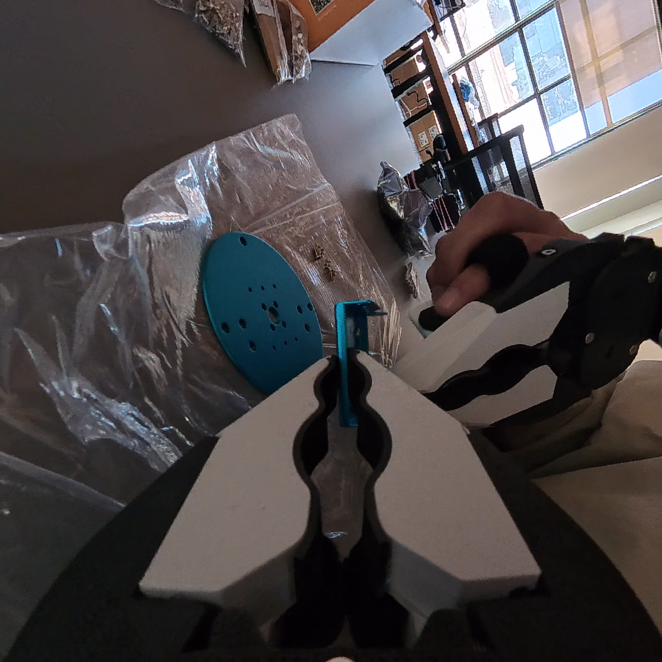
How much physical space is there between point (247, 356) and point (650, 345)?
11.415 feet

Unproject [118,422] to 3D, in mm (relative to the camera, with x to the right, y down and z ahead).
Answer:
(-55, 26, 109)

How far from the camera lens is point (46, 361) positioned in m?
0.10

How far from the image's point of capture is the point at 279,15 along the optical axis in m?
0.30

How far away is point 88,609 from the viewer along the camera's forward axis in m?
0.06

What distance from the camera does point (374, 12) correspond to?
36.4 centimetres

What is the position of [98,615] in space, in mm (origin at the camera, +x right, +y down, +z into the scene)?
(-34, 42, 56)

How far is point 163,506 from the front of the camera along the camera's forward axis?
0.07 meters

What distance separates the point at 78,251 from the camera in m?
0.10

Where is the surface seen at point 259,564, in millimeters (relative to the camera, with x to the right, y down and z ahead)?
(-11, 38, 62)

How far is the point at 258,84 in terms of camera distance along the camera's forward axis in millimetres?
280

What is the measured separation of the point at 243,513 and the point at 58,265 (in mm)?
68

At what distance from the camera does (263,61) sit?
0.977 feet

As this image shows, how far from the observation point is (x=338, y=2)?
1.106 feet
